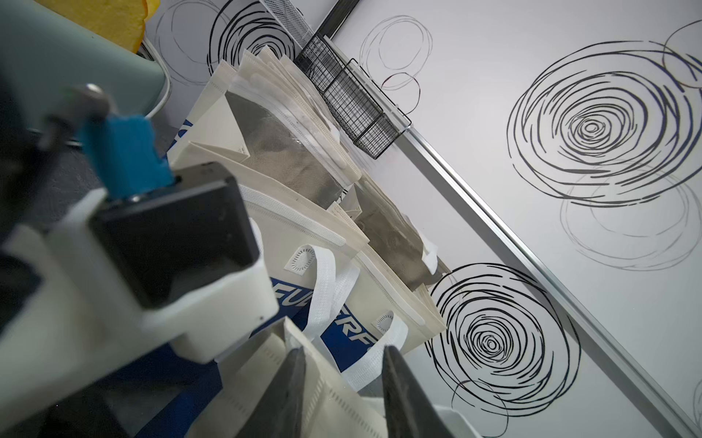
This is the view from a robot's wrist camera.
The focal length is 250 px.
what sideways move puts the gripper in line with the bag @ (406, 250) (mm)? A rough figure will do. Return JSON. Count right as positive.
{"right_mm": 84}

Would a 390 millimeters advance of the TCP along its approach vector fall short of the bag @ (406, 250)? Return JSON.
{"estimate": false}

